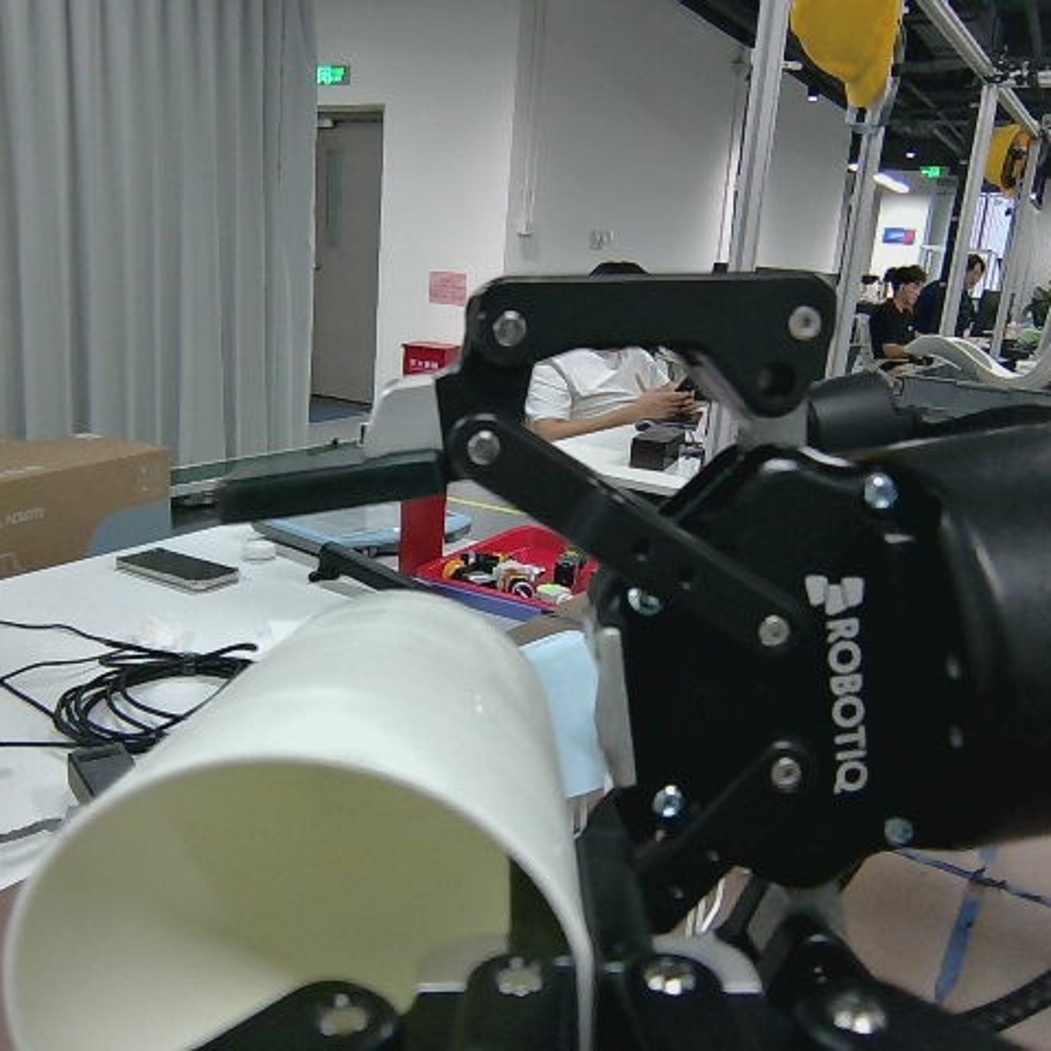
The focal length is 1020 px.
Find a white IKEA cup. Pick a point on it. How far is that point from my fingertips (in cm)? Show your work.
Where the fingertips would meet: at (583, 894), depth ≈ 16.0 cm
White IKEA cup: at (327, 826), depth ≈ 18.8 cm
Ahead = object depth − fingertip depth = 18.8 − 16.0 = 2.8 cm
Right of the fingertips ≈ -4.5 cm
Down from the fingertips ≈ -0.2 cm
Straight-line distance = √(ahead² + right² + down²) = √(2.8² + (-4.5)² + (-0.2)²) = 5.3 cm
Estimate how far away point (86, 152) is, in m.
3.756
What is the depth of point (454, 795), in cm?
11.9
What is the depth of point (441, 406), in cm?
16.6
